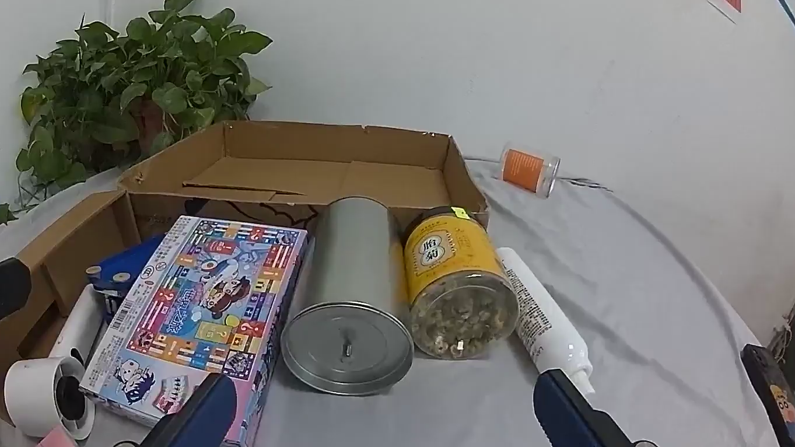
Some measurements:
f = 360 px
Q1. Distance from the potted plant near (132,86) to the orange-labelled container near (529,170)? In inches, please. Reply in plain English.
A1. Straight-line distance, the orange-labelled container near (529,170) to the potted plant near (132,86): 28.3 in.

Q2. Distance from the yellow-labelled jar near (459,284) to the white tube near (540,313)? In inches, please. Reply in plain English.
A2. Straight-line distance, the white tube near (540,313) to the yellow-labelled jar near (459,284): 3.6 in.

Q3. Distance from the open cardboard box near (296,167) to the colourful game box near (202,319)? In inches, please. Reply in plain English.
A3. Straight-line distance, the colourful game box near (202,319) to the open cardboard box near (296,167): 17.6 in.

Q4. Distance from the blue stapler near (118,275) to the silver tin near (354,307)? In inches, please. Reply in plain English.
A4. Straight-line distance, the silver tin near (354,307) to the blue stapler near (118,275): 7.9 in.

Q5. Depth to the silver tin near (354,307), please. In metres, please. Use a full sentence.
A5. The camera is separated from the silver tin near (354,307) by 0.204 m.

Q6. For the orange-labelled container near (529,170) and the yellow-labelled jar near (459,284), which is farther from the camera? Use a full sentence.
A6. Of the orange-labelled container near (529,170) and the yellow-labelled jar near (459,284), the one sitting further away is the orange-labelled container.

